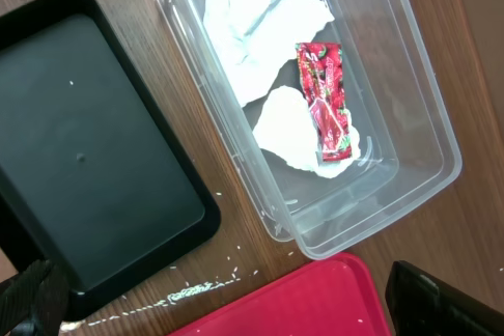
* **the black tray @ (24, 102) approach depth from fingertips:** 24.8 cm
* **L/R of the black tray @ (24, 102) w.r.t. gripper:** left
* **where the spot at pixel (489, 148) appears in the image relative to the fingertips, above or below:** above
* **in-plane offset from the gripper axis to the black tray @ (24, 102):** 19.9 cm to the left, 2.2 cm down
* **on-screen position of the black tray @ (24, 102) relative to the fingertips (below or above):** above
